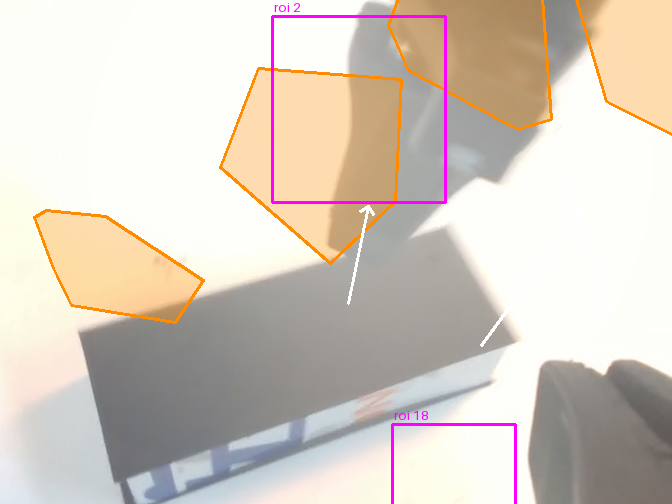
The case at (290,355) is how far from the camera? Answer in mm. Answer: 282
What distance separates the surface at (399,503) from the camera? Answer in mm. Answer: 283
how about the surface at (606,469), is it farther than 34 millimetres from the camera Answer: Yep.
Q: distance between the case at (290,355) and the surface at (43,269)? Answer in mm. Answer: 137
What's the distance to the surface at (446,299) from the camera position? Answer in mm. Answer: 302
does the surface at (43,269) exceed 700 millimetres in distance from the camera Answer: Nope.
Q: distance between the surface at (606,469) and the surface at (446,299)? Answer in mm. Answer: 222
